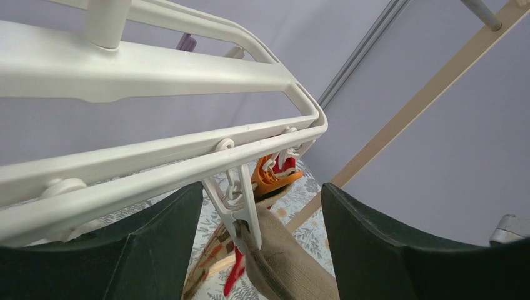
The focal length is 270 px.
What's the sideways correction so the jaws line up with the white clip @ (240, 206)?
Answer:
About 1.3cm left.
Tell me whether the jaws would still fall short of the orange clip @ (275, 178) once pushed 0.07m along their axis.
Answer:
no
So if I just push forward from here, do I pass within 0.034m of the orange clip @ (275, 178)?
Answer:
no
